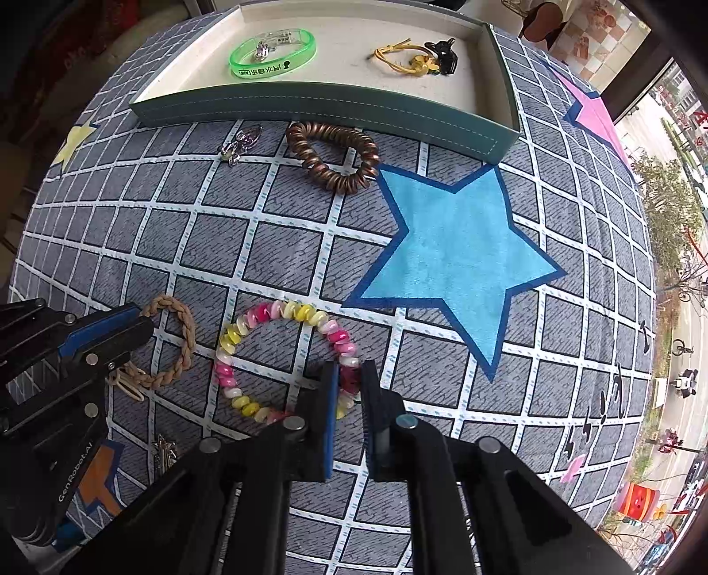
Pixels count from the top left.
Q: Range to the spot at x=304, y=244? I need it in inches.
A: Somewhere near 5.1 in.
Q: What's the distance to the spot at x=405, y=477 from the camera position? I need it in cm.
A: It's 6.3 cm away.
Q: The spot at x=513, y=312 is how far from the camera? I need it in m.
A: Close to 0.124 m.
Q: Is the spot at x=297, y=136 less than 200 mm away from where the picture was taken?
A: Yes
